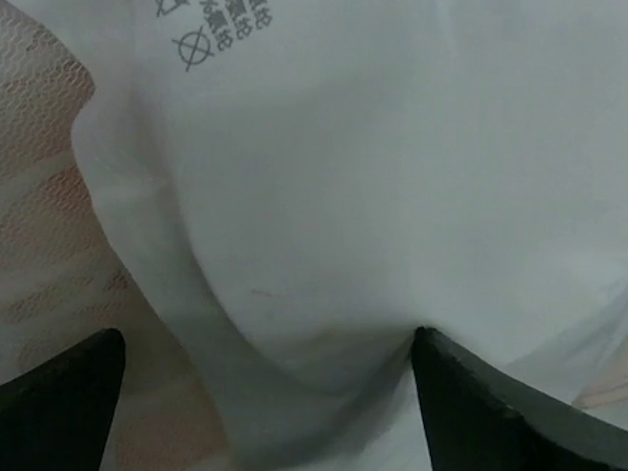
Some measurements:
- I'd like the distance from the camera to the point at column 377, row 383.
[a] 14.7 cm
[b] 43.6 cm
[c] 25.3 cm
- [a] 14.7 cm
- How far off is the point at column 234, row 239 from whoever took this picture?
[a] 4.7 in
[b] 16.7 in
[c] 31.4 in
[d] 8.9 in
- [a] 4.7 in
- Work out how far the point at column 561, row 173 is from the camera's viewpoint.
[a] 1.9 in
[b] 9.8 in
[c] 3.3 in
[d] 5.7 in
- [d] 5.7 in
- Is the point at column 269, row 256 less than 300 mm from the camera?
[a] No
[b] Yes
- [b] Yes
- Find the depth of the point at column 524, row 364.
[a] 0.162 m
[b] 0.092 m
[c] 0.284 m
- [a] 0.162 m
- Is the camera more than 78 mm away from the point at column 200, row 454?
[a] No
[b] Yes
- [b] Yes
